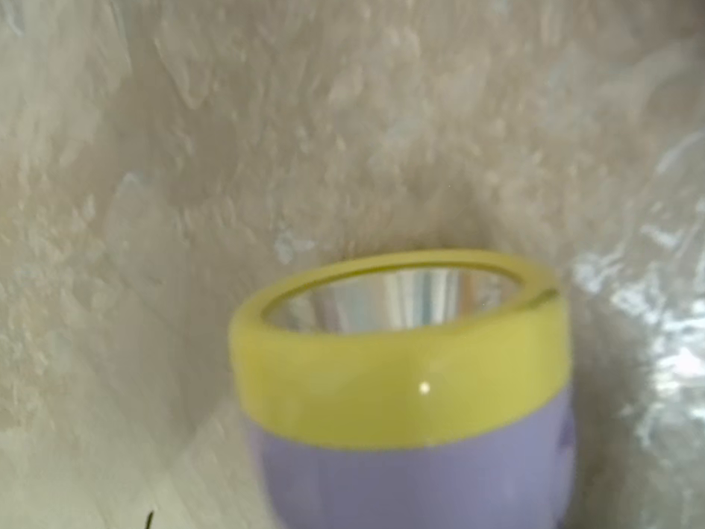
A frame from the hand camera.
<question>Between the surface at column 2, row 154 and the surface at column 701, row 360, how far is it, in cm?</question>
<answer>14.5</answer>
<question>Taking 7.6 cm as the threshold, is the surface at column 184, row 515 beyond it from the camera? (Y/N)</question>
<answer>Y.</answer>
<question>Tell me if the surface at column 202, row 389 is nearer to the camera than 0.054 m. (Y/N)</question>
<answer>N.</answer>
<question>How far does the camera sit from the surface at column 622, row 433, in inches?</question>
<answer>3.6</answer>
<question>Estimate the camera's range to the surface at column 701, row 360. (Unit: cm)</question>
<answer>8.7</answer>
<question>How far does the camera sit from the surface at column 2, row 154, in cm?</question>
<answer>11.1</answer>
